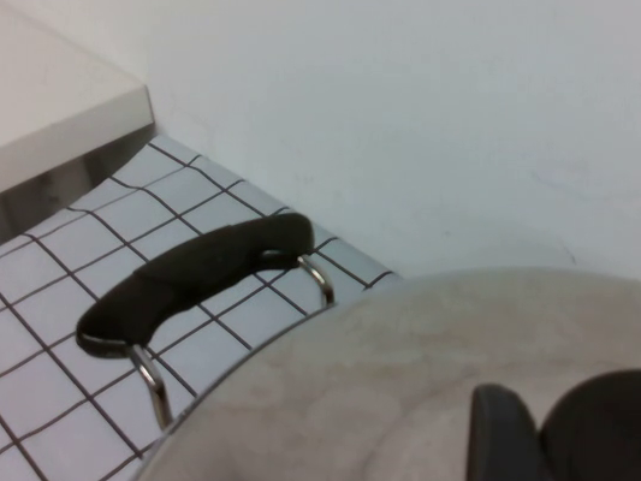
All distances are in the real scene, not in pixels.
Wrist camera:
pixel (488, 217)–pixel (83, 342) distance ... 236 millimeters
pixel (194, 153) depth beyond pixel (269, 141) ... 82 millimeters
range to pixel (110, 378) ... 424 millimeters
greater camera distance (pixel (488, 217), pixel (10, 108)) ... pixel (10, 108)
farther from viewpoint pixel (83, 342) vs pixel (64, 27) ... pixel (64, 27)
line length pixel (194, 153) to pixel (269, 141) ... 105 millimeters
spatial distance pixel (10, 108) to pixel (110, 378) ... 258 millimeters
